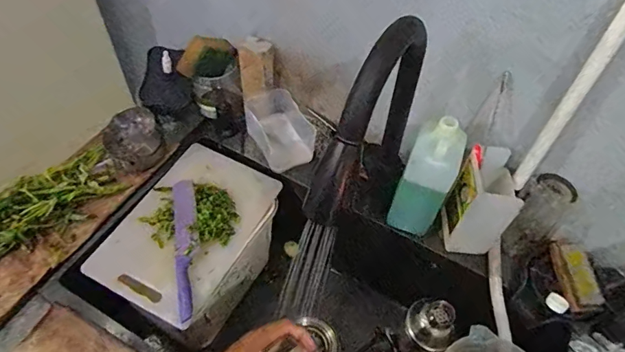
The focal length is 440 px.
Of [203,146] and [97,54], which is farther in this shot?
[203,146]

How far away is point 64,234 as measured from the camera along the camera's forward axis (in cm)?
71.9

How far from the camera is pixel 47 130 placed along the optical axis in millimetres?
697

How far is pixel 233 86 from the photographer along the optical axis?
890mm

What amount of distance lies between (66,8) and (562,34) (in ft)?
2.006

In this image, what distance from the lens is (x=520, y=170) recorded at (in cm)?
66.9

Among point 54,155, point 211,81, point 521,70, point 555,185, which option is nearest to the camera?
point 521,70

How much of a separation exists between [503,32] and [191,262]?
0.555 metres

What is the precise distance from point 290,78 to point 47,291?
0.529m

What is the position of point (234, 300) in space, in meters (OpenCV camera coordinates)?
(-0.161, 0.257, 0.914)

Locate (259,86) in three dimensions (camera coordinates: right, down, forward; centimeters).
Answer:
(-10.1, -16.8, 83.9)

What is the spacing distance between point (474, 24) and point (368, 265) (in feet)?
1.712

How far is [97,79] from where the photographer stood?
67.8 cm

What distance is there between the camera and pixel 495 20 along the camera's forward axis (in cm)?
56.7

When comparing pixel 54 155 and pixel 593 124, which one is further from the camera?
pixel 54 155

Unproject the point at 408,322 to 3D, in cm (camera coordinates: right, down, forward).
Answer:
(16.6, 25.4, 76.7)

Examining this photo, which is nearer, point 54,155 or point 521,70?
point 521,70

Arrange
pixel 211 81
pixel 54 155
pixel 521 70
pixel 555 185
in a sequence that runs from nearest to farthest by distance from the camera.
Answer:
1. pixel 521 70
2. pixel 555 185
3. pixel 54 155
4. pixel 211 81

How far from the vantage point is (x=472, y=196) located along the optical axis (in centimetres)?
64.0

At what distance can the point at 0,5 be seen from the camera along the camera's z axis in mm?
499

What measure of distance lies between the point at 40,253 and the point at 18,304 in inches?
3.44

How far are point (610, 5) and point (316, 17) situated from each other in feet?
1.424

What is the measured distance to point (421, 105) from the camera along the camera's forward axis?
721mm
